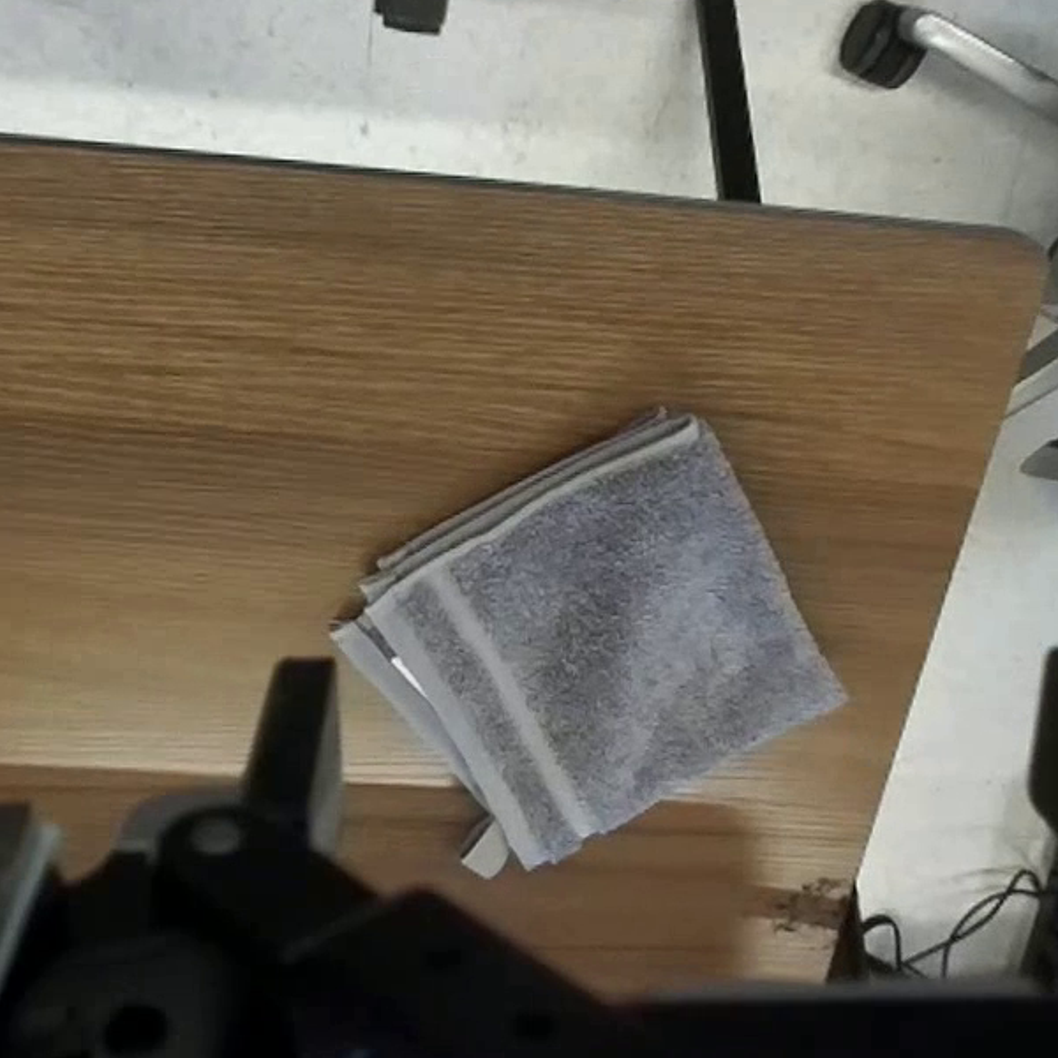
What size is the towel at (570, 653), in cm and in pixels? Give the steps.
Actual span ≈ 18.1 cm
Endpoints: (420, 736), (766, 545)
Span in the image = √((766 − 420)² + (736 − 545)²) = 395 px
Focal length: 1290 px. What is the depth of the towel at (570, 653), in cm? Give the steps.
Depth = focal length × actual span / span in the image = 1290 × 18.1 / 395 = 59.1 cm
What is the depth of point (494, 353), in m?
0.53
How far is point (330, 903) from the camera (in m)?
0.10
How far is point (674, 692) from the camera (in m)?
0.60
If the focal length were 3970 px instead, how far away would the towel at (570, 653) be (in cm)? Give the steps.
Depth = focal length × actual span / span in the image = 3970 × 18.1 / 395 = 181.9 cm
